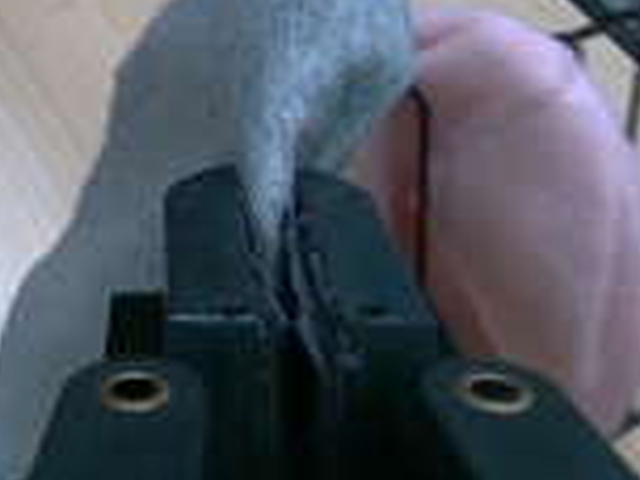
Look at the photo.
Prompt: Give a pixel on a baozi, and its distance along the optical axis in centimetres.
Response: This image doesn't seem to have a baozi in it.

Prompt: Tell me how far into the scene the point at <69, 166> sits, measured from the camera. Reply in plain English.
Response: Depth: 43.5 cm.

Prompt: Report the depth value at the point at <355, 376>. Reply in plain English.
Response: Estimated at 7.7 cm.

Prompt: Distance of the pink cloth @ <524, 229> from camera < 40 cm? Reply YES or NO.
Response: YES.

